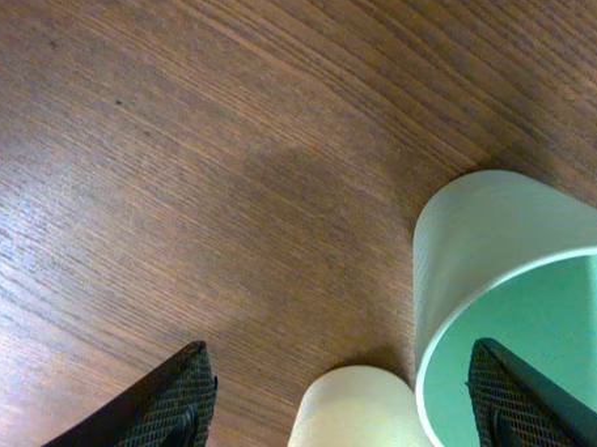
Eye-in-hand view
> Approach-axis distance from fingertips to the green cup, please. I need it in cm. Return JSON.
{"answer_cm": 6.8}
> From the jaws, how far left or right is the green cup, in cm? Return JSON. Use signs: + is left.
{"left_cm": -7.8}
